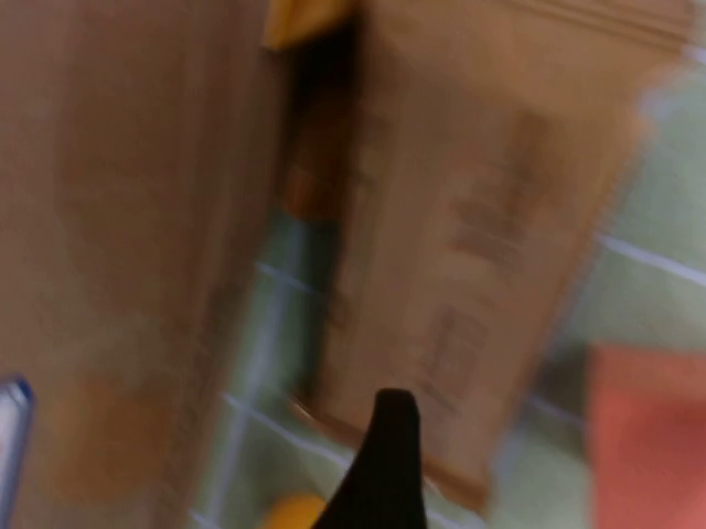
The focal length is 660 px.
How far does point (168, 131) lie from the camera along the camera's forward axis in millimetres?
122

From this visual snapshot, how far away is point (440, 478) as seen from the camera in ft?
0.60

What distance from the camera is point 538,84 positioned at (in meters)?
0.13

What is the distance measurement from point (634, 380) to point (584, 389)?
0.03m

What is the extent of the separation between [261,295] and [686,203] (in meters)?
0.12

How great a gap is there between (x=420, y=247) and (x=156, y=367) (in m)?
0.07

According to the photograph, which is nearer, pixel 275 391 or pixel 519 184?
pixel 519 184

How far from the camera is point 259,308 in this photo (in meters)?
0.21

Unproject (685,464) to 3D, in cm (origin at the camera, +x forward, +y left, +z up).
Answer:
(14.8, -7.4, -4.2)

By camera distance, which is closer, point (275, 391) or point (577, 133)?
point (577, 133)

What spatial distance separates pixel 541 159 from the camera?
13.8 cm

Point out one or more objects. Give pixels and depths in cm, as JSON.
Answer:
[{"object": "flat brown snack packet", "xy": [474, 220], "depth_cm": 14.9}, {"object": "orange block", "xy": [650, 429], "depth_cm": 15.0}]

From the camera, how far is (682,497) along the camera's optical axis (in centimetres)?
14.8

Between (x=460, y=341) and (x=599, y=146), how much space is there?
0.184 ft

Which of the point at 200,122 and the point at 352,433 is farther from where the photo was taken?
the point at 352,433

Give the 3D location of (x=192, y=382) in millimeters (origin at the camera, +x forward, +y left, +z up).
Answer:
(180, 42, -30)

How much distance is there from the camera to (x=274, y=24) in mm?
143

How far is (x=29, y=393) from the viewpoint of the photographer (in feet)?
0.37
